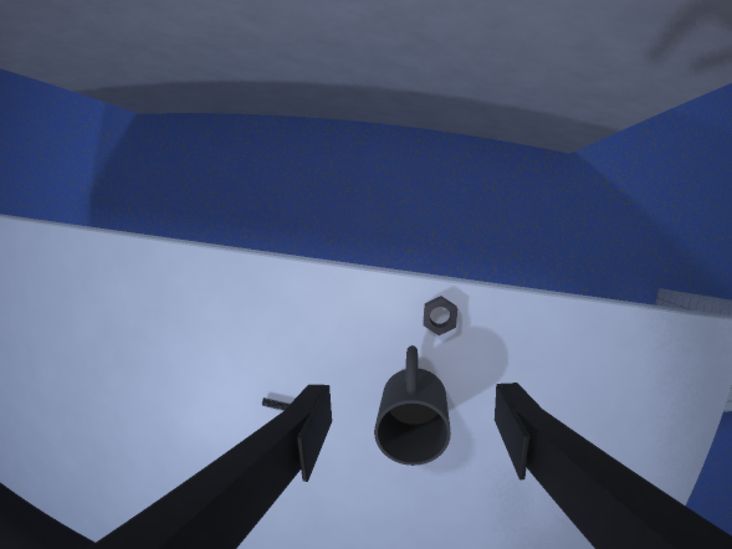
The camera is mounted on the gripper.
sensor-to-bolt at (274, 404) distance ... 43.4 cm
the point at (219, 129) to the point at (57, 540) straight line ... 129.9 cm
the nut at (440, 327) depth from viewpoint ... 39.5 cm
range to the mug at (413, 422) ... 42.3 cm
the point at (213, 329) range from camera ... 44.6 cm
